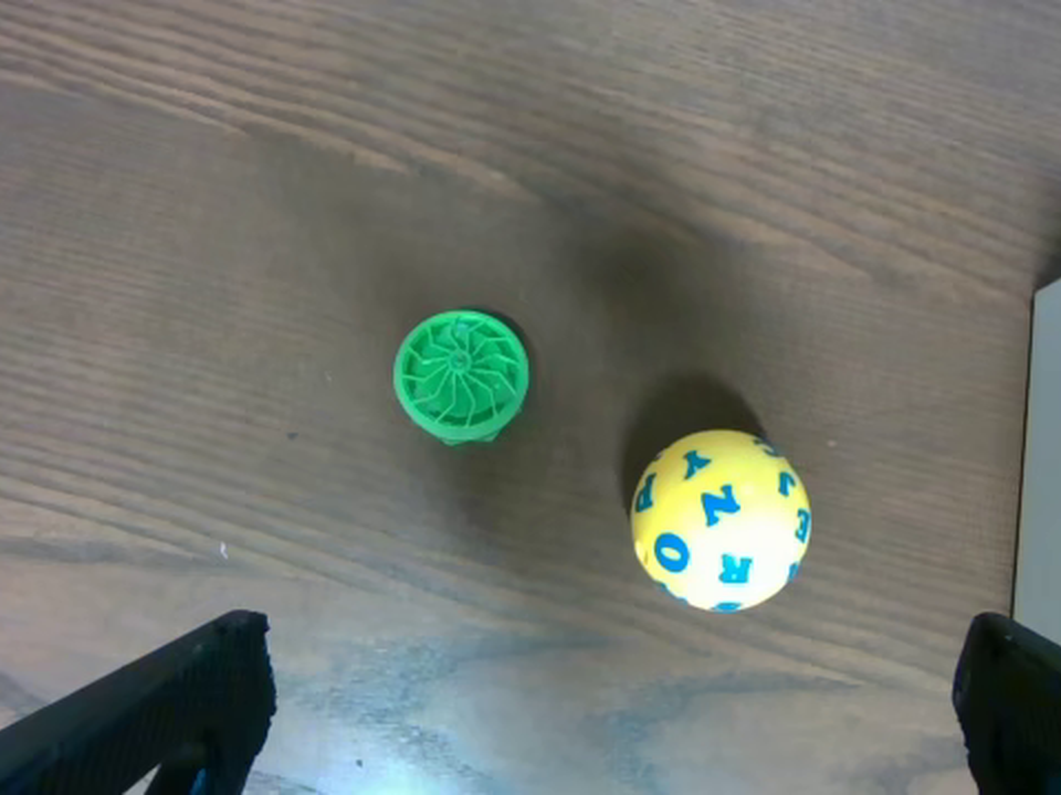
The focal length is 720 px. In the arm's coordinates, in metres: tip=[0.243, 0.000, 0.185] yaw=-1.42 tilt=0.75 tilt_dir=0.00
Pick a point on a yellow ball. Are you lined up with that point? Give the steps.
Yellow ball: pixel (719, 515)
Going straight down, the gripper lands at: (529, 623)
Offset right in the picture ≈ 0.058 m
Offset up in the picture ≈ 0.036 m
Picture right, in the arm's axes = (cos(yaw), sin(yaw)) = (cos(-1.42), sin(-1.42)) = (0.150, -0.989)
Picture up, in the arm's axes = (-sin(yaw), cos(yaw)) = (0.989, 0.150)
Move = offset right × picture right + offset up × picture up = 0.058 × (0.150, -0.989) + 0.036 × (0.989, 0.150) = (0.044, -0.052) m
Goal = tip + move = (0.243, 0.000) + (0.044, -0.052) = (0.287, -0.052) m
Distance to move = √(0.044² + (-0.052)²) = 0.068 m
Lined up (within 0.02 m)? 0.068 ≥ 0.02, so no
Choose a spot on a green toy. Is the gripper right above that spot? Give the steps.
Green toy: pixel (463, 363)
Going straight down, the gripper lands at: (529, 623)
Offset right in the picture ≈ -0.031 m
Offset up in the picture ≈ 0.097 m
Picture right, in the arm's axes = (cos(yaw), sin(yaw)) = (cos(-1.42), sin(-1.42)) = (0.150, -0.989)
Picture up, in the arm's axes = (-sin(yaw), cos(yaw)) = (0.989, 0.150)
Move = offset right × picture right + offset up × picture up = -0.031 × (0.150, -0.989) + 0.097 × (0.989, 0.150) = (0.091, 0.045) m
Goal = tip + move = (0.243, 0.000) + (0.091, 0.045) = (0.334, 0.045) m
Distance to move = √(0.091² + 0.045²) = 0.102 m
Lined up (within 0.02 m)? 0.102 ≥ 0.02, so no
